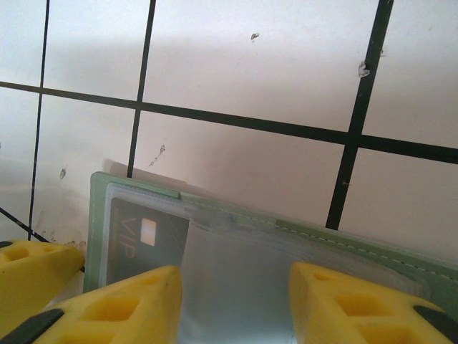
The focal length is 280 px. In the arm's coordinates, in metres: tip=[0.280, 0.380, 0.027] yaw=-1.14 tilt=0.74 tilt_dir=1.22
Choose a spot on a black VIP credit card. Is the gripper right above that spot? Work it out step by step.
Black VIP credit card: at (147, 236)
Going straight down, the gripper lands at: (250, 270)
Error right in the image ≈ -0.050 m
Error up in the image ≈ 0.008 m
Image right, in the arm's axes = (cos(yaw), sin(yaw)) = (cos(-1.14), sin(-1.14)) = (0.418, -0.909)
Image up, in the arm's axes = (-sin(yaw), cos(yaw)) = (0.909, 0.418)
Move = error right * image right + error up * image up = -0.050 * (0.418, -0.909) + 0.008 * (0.909, 0.418) = (-0.014, 0.049) m
Goal = tip + move = (0.280, 0.380) + (-0.014, 0.049) = (0.266, 0.429) m
Distance to move = sqrt((-0.014)^2 + 0.049^2) = 0.051 m
Lined up (within 0.02 m)? 0.051 >= 0.02, so no
